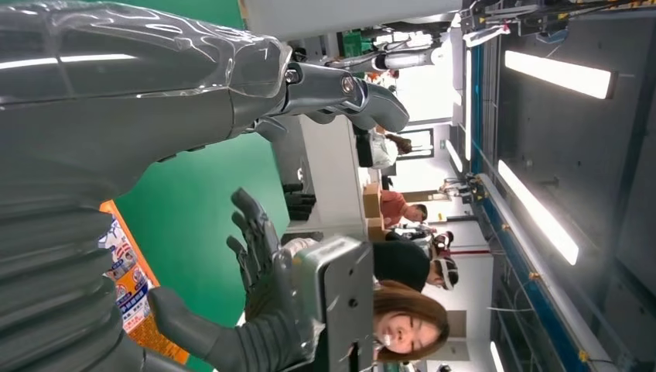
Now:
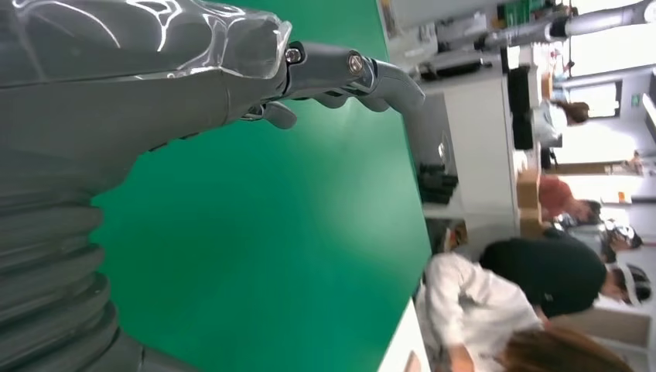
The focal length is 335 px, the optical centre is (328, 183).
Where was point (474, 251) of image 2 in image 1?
hidden
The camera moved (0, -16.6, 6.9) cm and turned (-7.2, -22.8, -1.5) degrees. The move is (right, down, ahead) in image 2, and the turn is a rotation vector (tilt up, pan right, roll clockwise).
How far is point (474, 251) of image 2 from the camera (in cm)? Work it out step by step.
Same point in image 1: hidden, so can't triangulate
Depth by eye ≈ 219.7 cm
